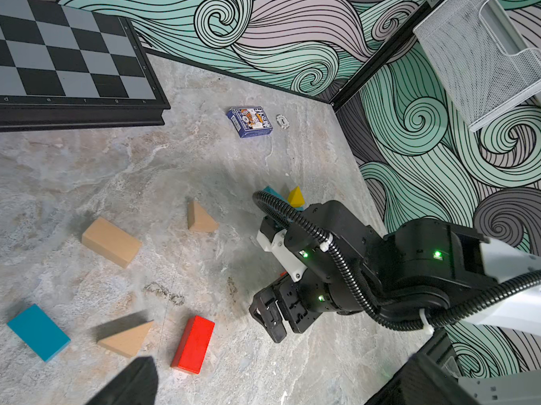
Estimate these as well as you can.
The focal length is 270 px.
If x were measured leftward from the right edge, which of the teal block at <33, 326> and the image centre would have the higher x, the centre or the object? Answer in JSON. Answer: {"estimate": "the object"}
Going to the teal block at <33, 326> after the red block at <194, 341>, would the gripper head left or right? Answer in JSON. Answer: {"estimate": "left"}
